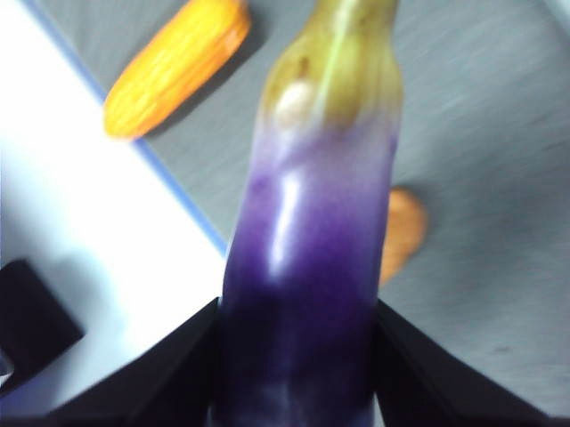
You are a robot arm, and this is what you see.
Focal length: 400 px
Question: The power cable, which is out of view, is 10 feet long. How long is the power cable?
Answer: 10 feet

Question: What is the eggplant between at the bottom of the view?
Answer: The eggplant is between the black fingers of the gripper.

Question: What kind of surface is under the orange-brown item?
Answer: A plain grey surface

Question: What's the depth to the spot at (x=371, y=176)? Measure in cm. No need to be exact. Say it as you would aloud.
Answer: nine centimetres

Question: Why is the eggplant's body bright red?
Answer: It isn't red; it's purple.

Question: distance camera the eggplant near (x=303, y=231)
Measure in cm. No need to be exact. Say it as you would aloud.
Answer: eight centimetres

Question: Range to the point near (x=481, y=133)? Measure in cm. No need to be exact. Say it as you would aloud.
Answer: thirty-two centimetres

